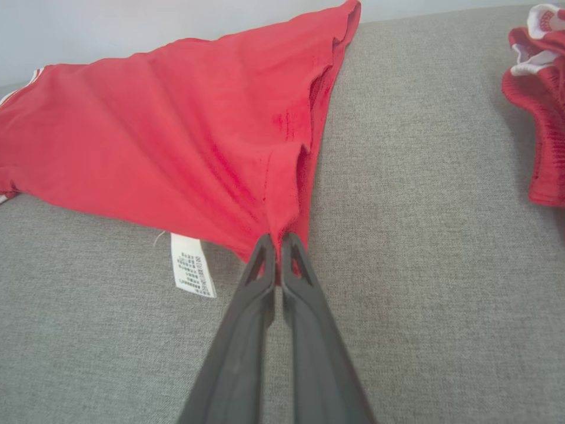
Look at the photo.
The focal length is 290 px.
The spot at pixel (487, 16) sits 10 inches from the camera.
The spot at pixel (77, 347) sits 6 inches from the camera.
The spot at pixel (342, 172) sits 7 inches from the camera.
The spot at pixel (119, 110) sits 10 inches from the camera.
